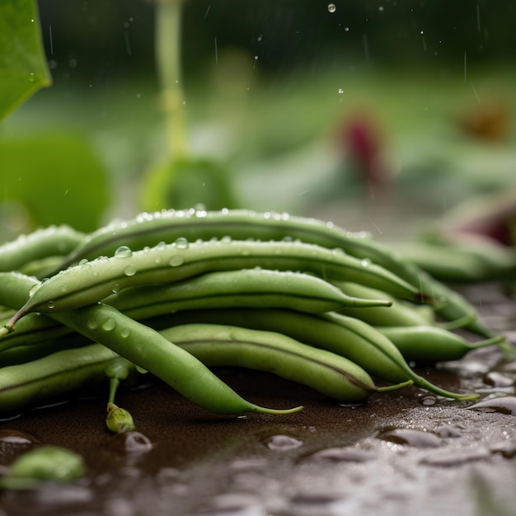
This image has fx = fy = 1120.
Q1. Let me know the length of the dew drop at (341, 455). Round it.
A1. 2 cm

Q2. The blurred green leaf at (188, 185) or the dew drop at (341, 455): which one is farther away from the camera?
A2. The blurred green leaf

